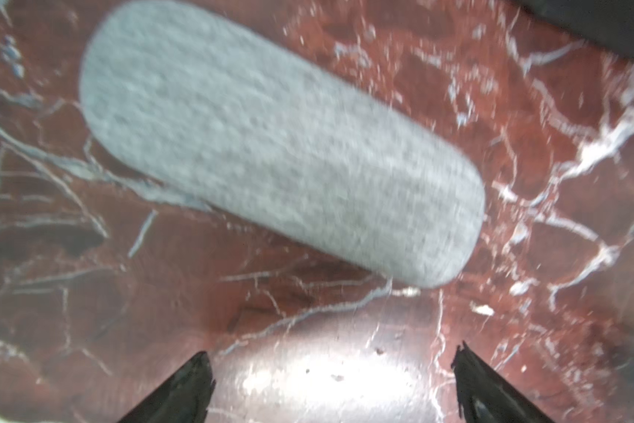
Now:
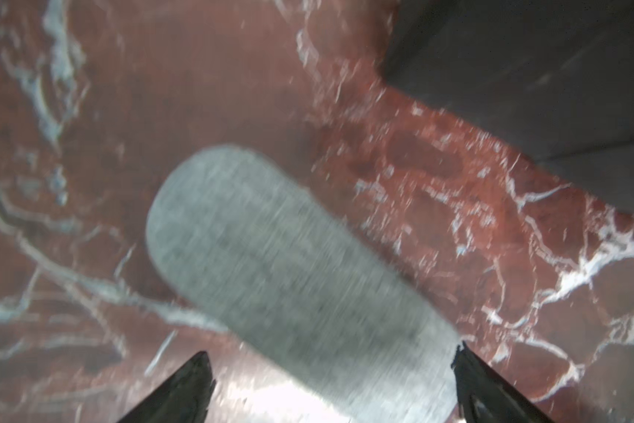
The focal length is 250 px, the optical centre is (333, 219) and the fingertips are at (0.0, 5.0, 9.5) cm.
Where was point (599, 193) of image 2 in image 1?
[621, 47]
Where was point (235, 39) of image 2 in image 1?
out of view
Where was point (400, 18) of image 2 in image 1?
out of view
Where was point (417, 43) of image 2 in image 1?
out of view
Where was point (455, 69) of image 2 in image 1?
out of view
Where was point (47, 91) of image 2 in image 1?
out of view
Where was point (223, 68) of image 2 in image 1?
out of view
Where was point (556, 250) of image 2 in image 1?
[572, 118]
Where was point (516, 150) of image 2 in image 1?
[514, 5]
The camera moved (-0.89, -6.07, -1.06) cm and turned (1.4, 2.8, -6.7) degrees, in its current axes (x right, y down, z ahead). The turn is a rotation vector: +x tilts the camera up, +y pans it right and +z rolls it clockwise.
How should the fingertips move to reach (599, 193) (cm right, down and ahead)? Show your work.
In image 1: (621, 47)
Lens distortion: small
With the camera's turn undone = (621, 47) rotated by (-1.4, -2.8, 6.7) degrees = (606, 96)
Shift in y = 96 - 193 = -97 px
Pixels from centre = 96 - 219 = -123 px
Depth = (focal length · move down - pixels from centre · move ahead) / shift = (250 · (-6.07) - (-123) · (-1.06)) / (-97) = (-1517.5 - 130.38) / (-97) = -1647.88 / (-97) = 17.0 cm
Right of the camera = (x - centre x) · depth / focal length = (599 - 333) · 17.0 / 250 = 18.1 cm
Down from the camera = (y - centre y) · depth / focal length = (193 - 219) · 17.0 / 250 = -1.8 cm
From the fingertips = (right, down, depth) - fingertips = (18.1, -1.8, 17.0) - (0.0, 5.0, 9.5) = (18.1, -6.8, 7.5) cm
Between the fingers? no
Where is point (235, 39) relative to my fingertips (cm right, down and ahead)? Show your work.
In image 1: out of view, so can't triangulate
Depth ≈ 12.4 cm
Right of the camera ≈ -4.9 cm
Down from the camera ≈ -8.4 cm
From the fingertips = (right, down, depth) - fingertips = (-4.9, -8.4, 12.4) - (0.0, 5.0, 9.5) = (-4.9, -13.4, 2.9) cm
Between the fingers? no
